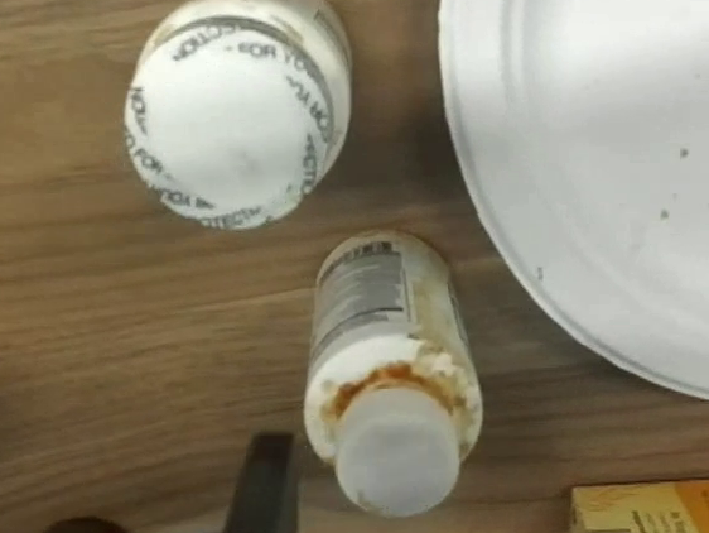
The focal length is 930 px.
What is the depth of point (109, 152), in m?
0.264
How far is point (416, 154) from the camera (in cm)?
26.3
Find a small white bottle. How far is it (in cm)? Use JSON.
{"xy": [392, 383], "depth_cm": 19.4}
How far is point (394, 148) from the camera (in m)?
0.263
